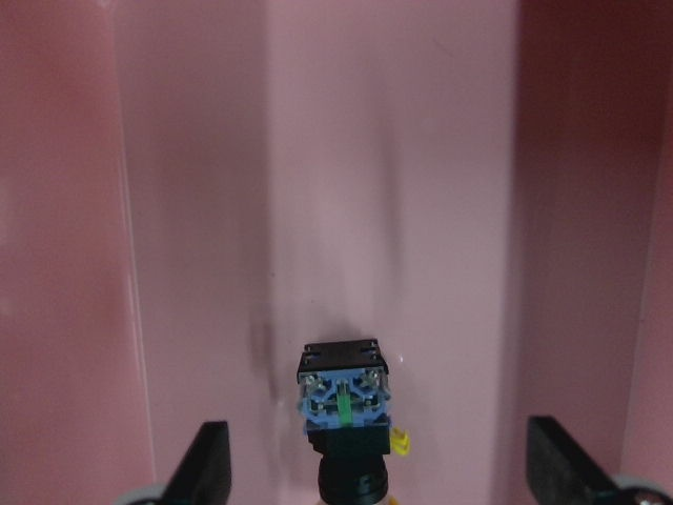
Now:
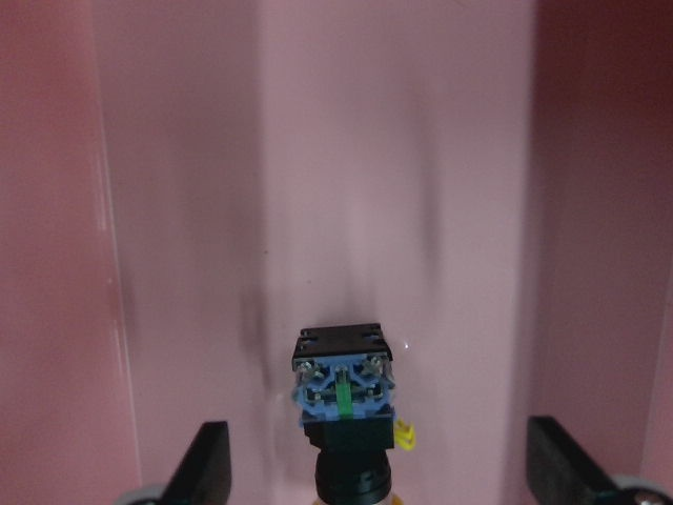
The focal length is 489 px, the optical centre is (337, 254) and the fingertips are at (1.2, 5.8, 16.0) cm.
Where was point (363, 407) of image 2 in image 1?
[362, 416]
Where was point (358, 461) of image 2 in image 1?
[357, 465]
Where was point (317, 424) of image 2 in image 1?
[319, 432]
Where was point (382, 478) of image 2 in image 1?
[379, 481]
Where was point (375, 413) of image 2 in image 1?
[373, 422]
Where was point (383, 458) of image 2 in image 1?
[380, 462]
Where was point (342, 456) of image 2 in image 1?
[342, 461]
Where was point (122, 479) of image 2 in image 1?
[139, 481]
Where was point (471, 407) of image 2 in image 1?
[461, 416]
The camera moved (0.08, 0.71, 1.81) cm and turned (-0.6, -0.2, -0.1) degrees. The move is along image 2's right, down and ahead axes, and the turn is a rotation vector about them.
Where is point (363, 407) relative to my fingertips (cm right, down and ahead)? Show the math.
Same point in image 1: (362, 416)
Lens distortion: small
Without the rotation = (362, 416) rotated by (0.6, 0.2, 0.1) degrees = (363, 410)
Shift in y = 410 − 407 = 3 px, too small to triangulate
Depth by eye ≈ 16.8 cm
Right of the camera = (x − centre x) × depth ÷ focal length = (363 − 337) × 16.8 ÷ 489 = 0.9 cm
Down from the camera = (y − centre y) × depth ÷ focal length = (407 − 254) × 16.8 ÷ 489 = 5.3 cm
Offset = (right, down, depth) − fingertips = (0.9, 5.3, 16.8) − (1.2, 5.8, 16.0) = (-0.3, -0.5, 0.8) cm
Would closing now pinch that exact spot? maybe
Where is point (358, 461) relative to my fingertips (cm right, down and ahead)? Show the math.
Same point in image 1: (357, 465)
Lens distortion: small
Without the rotation = (357, 465) rotated by (0.6, 0.2, 0.1) degrees = (358, 459)
Shift in y = 459 − 461 = -2 px, too small to triangulate
Depth by eye ≈ 17.3 cm
Right of the camera = (x − centre x) × depth ÷ focal length = (358 − 337) × 17.3 ÷ 489 = 0.7 cm
Down from the camera = (y − centre y) × depth ÷ focal length = (461 − 254) × 17.3 ÷ 489 = 7.3 cm
Offset = (right, down, depth) − fingertips = (0.7, 7.3, 17.3) − (1.2, 5.8, 16.0) = (-0.5, 1.5, 1.3) cm
Would closing now pinch that exact spot? maybe
